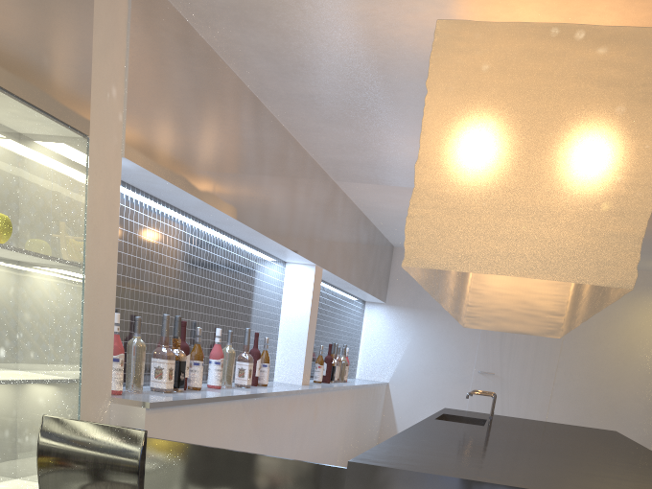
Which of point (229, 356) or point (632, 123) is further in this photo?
point (229, 356)

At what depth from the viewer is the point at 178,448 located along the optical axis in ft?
5.32

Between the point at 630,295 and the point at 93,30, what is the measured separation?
13.2 ft

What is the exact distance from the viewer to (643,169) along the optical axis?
5.32ft

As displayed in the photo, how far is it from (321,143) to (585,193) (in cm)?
149

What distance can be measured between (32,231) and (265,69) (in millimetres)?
1035

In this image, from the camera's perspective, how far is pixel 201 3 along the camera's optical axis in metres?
1.99

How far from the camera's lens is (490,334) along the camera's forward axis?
5147 millimetres

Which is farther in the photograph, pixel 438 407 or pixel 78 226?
pixel 438 407

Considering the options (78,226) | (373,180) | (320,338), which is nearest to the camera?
(78,226)

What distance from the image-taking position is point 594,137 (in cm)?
164

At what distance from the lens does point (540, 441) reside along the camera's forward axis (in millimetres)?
2615

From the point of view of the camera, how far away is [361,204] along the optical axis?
4.06 meters

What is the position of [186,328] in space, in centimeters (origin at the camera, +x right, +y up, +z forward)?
(-42, -23, 248)

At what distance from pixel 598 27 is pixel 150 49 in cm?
87

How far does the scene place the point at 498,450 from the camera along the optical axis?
84.4 inches

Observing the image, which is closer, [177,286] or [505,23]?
[505,23]

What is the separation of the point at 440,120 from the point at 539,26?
214mm

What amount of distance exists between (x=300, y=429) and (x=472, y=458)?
134 centimetres

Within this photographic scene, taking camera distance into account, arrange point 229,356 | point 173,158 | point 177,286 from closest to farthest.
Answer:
point 173,158, point 177,286, point 229,356

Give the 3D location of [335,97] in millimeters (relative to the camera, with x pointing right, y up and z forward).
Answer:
(22, 360, 2509)

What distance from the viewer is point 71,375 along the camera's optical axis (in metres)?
1.57

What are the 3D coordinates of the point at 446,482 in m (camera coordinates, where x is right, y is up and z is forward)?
(0.24, -0.43, 1.49)
